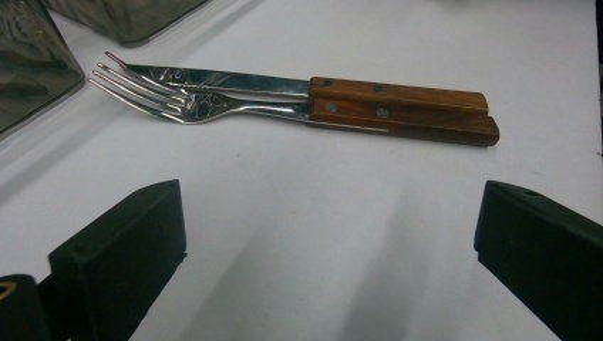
point (175, 299)-point (465, 24) closer to camera ... Point (175, 299)
point (239, 31) compared to point (178, 218), nearer ... Point (178, 218)
larger camera distance point (364, 159) or point (492, 77) ... Point (492, 77)
true distance point (465, 24) to point (178, 218) ... 25.3 cm
est. distance point (252, 131) to point (175, 299) ... 8.4 cm
distance camera to point (252, 131) ... 15.8 cm
